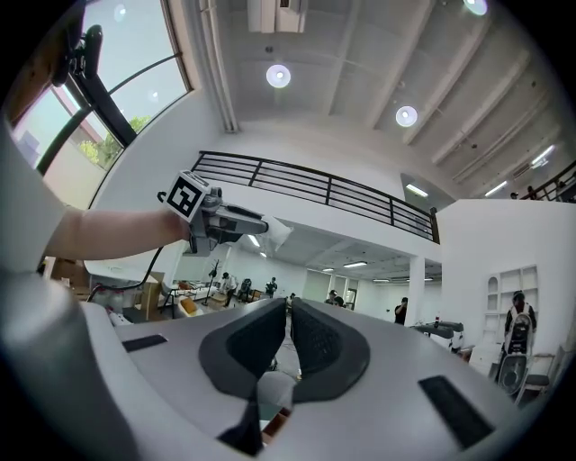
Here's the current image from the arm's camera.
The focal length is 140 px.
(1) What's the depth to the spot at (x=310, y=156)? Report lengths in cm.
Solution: Roughly 297.6 cm.
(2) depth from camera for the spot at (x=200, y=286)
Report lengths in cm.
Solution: The depth is 439.0 cm.
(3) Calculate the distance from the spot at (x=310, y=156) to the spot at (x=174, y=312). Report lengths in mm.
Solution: I get 4904 mm.
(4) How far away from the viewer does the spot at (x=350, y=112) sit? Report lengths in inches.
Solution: It's about 123.5 in away.
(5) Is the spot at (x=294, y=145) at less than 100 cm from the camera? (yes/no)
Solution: No
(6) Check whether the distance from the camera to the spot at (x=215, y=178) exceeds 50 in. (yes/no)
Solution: Yes
